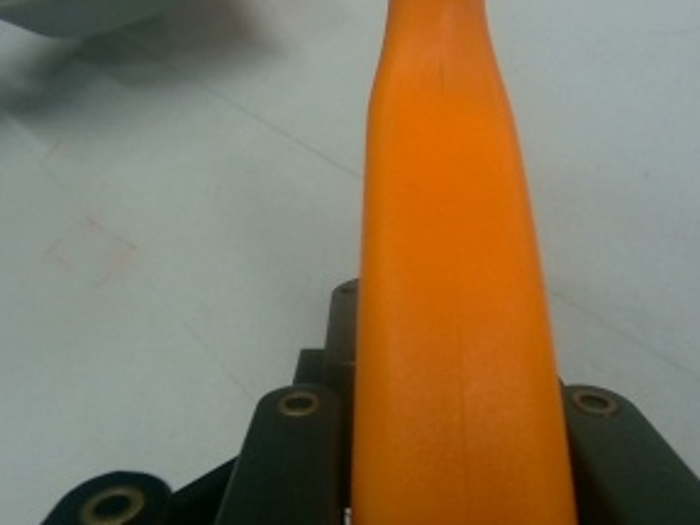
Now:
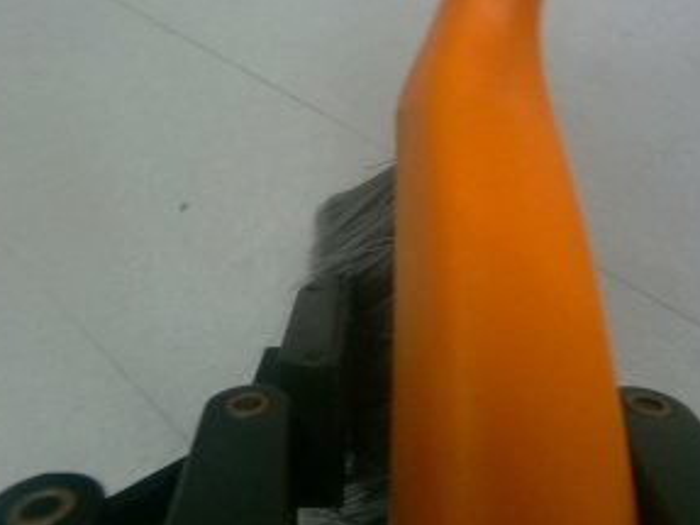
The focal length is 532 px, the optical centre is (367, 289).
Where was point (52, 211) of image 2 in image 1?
[231, 304]
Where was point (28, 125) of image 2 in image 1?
[210, 231]
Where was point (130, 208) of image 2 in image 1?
[301, 309]
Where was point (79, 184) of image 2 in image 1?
[255, 284]
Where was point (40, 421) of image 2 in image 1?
hidden
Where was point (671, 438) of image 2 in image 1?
on the gripper
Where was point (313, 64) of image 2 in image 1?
hidden
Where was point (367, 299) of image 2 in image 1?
hidden
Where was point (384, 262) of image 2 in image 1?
hidden
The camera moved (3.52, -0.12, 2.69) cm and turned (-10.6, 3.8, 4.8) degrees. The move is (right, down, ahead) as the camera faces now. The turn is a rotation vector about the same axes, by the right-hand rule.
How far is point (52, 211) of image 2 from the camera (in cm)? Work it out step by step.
Same point in image 1: (231, 304)
Lens distortion: small
Without the rotation = (231, 304) rotated by (10.6, -3.8, -4.8) degrees = (189, 218)
Disparity in x = 189 − 52 = 137 px
Pixels from centre = 189 − 367 = -178 px
Depth = (focal length × move right − pixels from centre × move ahead) ÷ disparity = (532 × 3.52 − (-178) × 2.69) ÷ 137 = (1872.64 − (-478.82)) ÷ 137 = 2351.46 ÷ 137 = 17.2 cm
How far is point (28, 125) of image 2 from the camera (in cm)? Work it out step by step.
Same point in image 1: (210, 231)
Lens distortion: small
Without the rotation = (210, 231) rotated by (10.6, -3.8, -4.8) degrees = (155, 142)
Disparity in x = 155 − 28 = 127 px
Pixels from centre = 155 − 367 = -212 px
Depth = (focal length × move right − pixels from centre × move ahead) ÷ disparity = (532 × 3.52 − (-212) × 2.69) ÷ 127 = (1872.64 − (-570.28)) ÷ 127 = 2442.92 ÷ 127 = 19.2 cm
